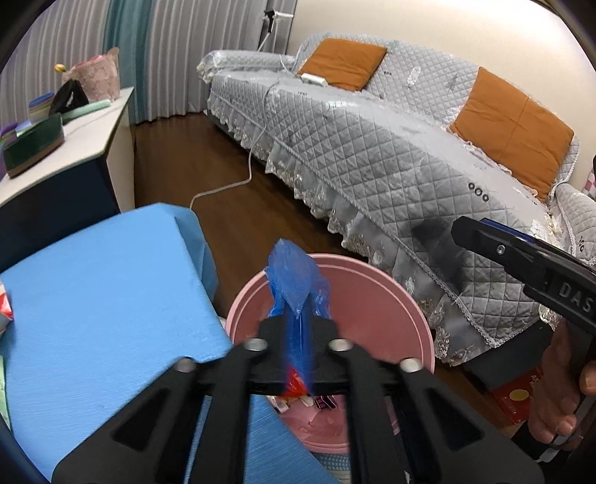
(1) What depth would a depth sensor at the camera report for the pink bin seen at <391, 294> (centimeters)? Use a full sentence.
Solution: The z-distance from the camera to the pink bin seen at <391, 294> is 29.9cm.
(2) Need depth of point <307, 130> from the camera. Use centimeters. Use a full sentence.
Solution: The distance from the camera to point <307, 130> comes out to 63.4cm.
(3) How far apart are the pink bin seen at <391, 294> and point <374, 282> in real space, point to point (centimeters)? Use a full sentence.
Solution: Point <374, 282> lies at a distance from the pink bin seen at <391, 294> of about 3.1cm.
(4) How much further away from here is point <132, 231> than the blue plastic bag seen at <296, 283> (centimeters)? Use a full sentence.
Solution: Measured from the camera, point <132, 231> sits behind the blue plastic bag seen at <296, 283> by 11.6cm.
